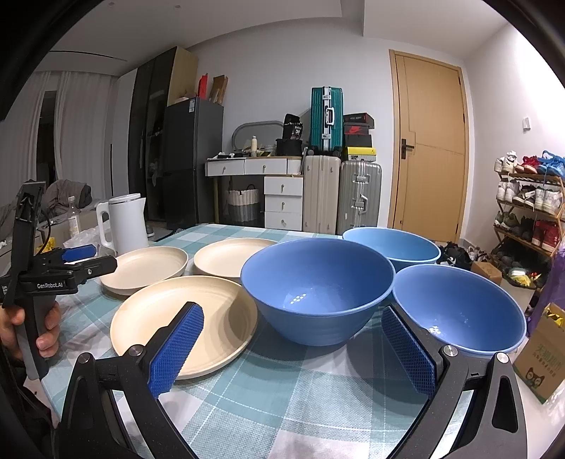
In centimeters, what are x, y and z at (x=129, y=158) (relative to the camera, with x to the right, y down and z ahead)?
(-268.2, -139.3, 258.1)

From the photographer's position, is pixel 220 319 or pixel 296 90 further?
pixel 296 90

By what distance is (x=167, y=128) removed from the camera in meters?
2.16

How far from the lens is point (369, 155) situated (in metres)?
1.88

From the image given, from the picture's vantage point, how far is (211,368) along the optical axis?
0.582 feet

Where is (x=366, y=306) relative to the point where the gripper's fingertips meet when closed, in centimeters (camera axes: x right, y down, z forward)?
(6.4, 2.0, 5.0)

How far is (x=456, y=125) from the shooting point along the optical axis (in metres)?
1.83

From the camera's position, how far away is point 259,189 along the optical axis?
2.43m

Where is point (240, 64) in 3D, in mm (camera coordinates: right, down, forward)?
(-719, -2453, 2158)

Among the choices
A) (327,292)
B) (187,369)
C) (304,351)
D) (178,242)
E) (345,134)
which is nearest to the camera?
(187,369)

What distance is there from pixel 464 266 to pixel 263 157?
2169 mm

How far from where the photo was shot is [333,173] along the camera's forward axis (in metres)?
1.88

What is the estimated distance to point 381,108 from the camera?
2.03 metres

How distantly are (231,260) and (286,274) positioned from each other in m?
0.20

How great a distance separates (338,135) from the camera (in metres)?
1.85

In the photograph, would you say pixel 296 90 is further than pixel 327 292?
Yes

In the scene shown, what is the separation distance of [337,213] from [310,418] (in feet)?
6.42

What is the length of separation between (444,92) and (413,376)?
321.1 cm

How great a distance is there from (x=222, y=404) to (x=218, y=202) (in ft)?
8.42

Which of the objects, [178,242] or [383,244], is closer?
[383,244]

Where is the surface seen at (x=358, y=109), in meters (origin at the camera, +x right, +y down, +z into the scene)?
(0.767, -1.562, 2.096)

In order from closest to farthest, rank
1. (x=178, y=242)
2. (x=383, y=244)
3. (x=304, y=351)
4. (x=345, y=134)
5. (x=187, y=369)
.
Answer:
1. (x=187, y=369)
2. (x=304, y=351)
3. (x=383, y=244)
4. (x=178, y=242)
5. (x=345, y=134)

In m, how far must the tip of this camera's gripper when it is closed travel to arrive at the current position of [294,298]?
0.20

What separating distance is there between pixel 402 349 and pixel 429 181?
2.75 metres

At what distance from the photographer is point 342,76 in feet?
6.53

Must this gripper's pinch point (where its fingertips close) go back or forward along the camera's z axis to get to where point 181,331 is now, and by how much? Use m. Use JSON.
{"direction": "back", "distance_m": 0.049}

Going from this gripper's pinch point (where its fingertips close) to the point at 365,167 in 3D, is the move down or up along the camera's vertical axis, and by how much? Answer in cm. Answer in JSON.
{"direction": "up", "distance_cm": 71.9}
